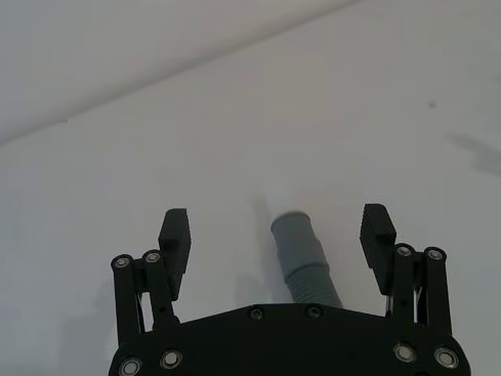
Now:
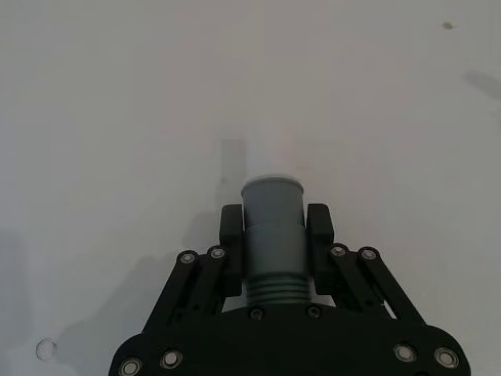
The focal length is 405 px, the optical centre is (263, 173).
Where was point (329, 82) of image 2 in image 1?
[346, 151]
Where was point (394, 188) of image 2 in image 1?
[397, 218]
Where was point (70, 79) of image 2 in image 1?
[174, 164]
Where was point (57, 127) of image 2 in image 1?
[169, 193]
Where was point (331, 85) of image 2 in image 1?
[348, 153]
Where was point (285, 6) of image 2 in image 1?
[312, 104]
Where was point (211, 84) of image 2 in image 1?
[265, 159]
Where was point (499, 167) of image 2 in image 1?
[477, 199]
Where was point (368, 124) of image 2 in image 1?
[375, 177]
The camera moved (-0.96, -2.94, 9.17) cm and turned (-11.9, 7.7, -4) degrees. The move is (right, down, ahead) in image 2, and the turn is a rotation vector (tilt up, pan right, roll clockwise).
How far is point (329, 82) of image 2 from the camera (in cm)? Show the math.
Same point in image 1: (346, 151)
Lens distortion: small
Corrected for the turn = (346, 151) rotated by (11.9, -7.7, 4) degrees = (296, 70)
Disparity in x = 296 - 329 = -33 px
Pixels from centre = 296 - 263 = 33 px
Depth = (focal length * move right - pixels from centre * move ahead) / disparity = (405 * (-0.96) - 33 * 9.17) / (-33) = (-388.8 - 302.61) / (-33) = -691.41 / (-33) = 21.0 cm
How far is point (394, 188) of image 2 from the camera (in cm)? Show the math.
Same point in image 1: (397, 218)
Lens distortion: small
Corrected for the turn = (397, 218) rotated by (11.9, -7.7, 4) degrees = (338, 140)
Disparity in x = 338 - 394 = -56 px
Pixels from centre = 338 - 263 = 75 px
Depth = (focal length * move right - pixels from centre * move ahead) / disparity = (405 * (-0.96) - 75 * 9.17) / (-56) = (-388.8 - 687.75) / (-56) = -1076.55 / (-56) = 19.2 cm
